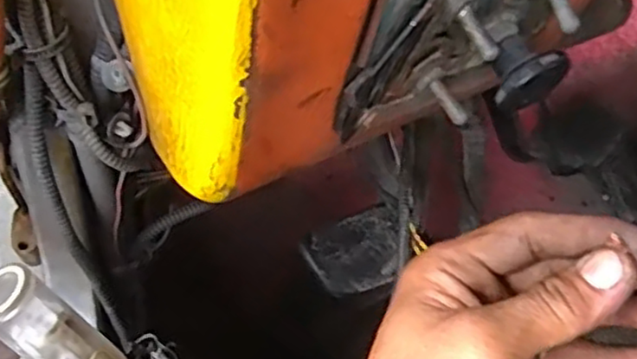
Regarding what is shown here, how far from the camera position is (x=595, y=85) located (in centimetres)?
92.0

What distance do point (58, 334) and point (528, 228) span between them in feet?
0.69

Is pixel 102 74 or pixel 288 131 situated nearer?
pixel 288 131

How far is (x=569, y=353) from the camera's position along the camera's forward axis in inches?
12.26

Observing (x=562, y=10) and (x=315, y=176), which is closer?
(x=562, y=10)

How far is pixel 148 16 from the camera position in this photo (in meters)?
0.24

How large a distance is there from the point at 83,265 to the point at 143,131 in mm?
94

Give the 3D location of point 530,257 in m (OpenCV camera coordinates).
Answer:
(0.084, 0.031, 0.285)

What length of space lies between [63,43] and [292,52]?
0.14m

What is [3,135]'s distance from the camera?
320mm

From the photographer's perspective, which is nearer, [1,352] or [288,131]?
[288,131]

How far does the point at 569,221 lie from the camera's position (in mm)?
279

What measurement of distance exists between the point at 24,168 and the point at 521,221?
0.23 meters

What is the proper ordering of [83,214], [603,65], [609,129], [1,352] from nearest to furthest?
[83,214] < [1,352] < [609,129] < [603,65]

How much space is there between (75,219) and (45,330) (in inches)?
2.56

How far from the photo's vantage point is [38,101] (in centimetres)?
30.7

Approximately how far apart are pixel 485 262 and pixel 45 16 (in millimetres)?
207

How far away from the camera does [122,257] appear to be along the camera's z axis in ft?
1.29

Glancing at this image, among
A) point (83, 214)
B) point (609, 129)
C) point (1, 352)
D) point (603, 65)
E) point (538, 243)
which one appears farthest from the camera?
point (603, 65)

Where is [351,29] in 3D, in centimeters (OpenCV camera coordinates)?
(1.0, -4.4, 20.4)

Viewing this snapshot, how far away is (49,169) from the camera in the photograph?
1.063 feet

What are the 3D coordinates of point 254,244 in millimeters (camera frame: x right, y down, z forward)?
(-68, 69, 728)

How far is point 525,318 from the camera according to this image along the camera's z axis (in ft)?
0.83
